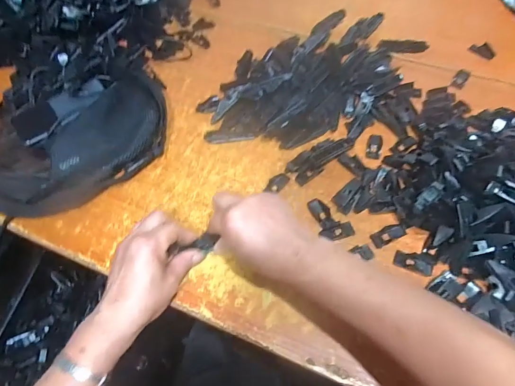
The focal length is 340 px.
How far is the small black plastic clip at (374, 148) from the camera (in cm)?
47.6
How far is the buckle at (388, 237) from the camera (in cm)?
40.7
